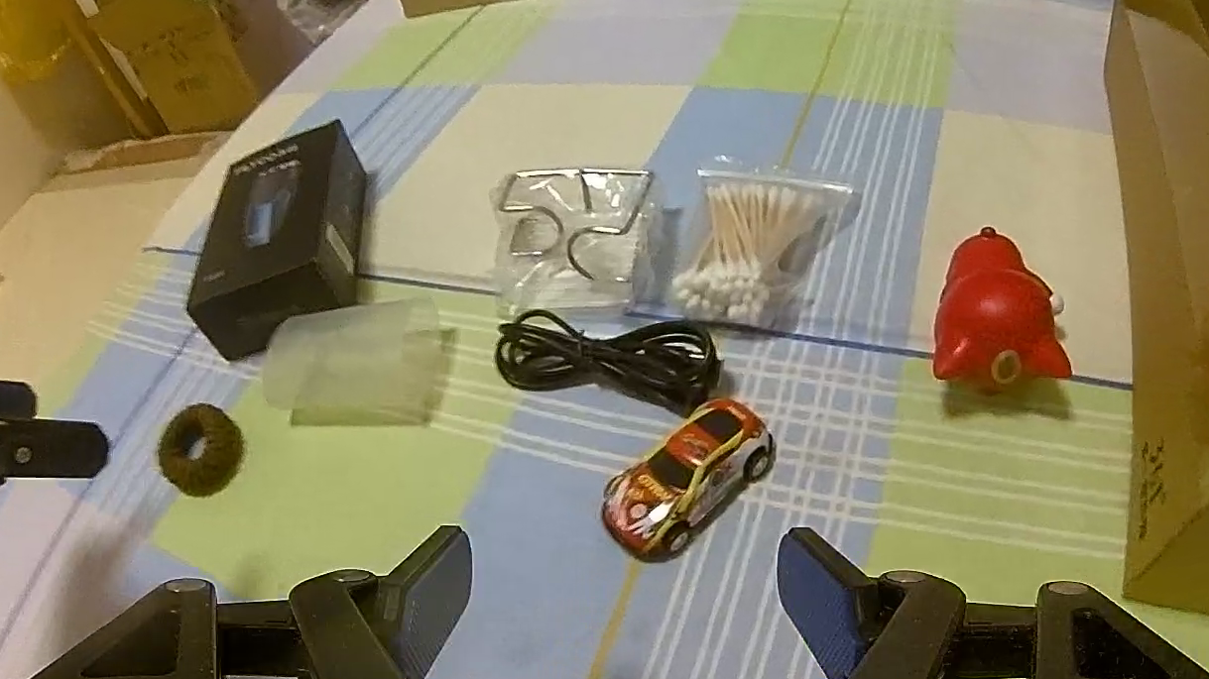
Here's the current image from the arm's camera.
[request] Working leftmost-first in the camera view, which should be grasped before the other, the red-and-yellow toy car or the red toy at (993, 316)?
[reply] the red-and-yellow toy car
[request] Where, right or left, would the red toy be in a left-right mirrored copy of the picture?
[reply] left
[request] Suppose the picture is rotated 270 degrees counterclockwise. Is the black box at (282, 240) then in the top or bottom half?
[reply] top
